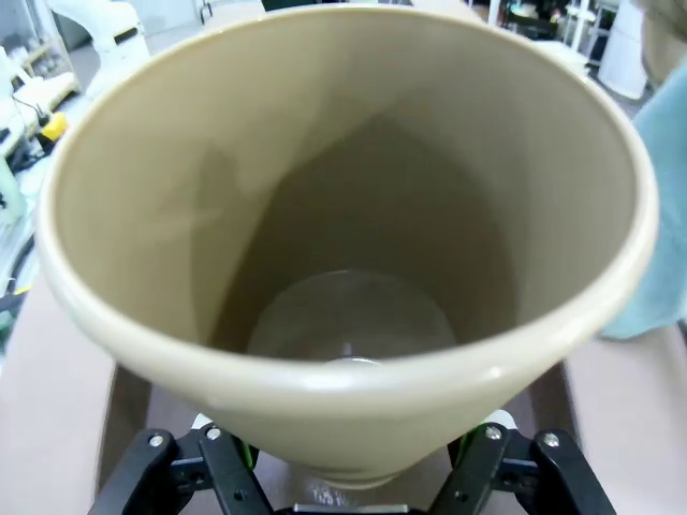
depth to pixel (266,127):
11 cm.
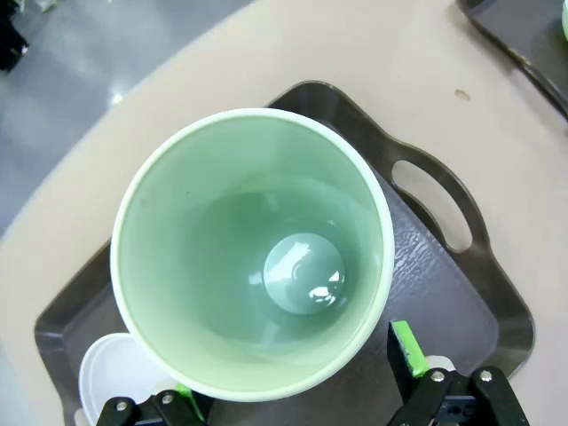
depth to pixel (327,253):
20 cm.
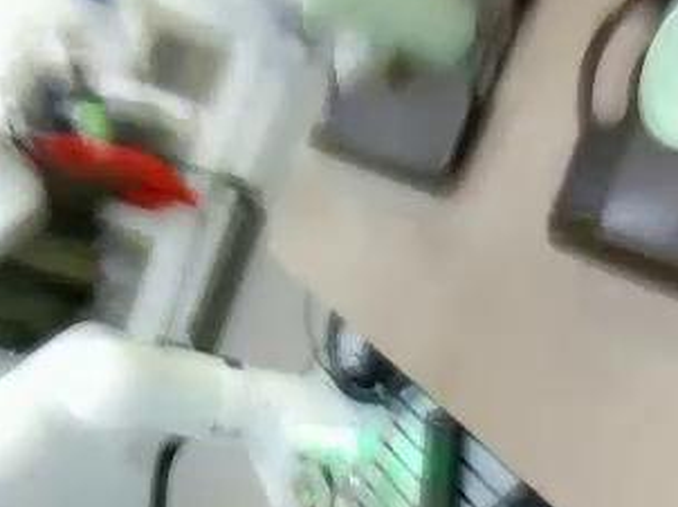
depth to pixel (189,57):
415 cm.
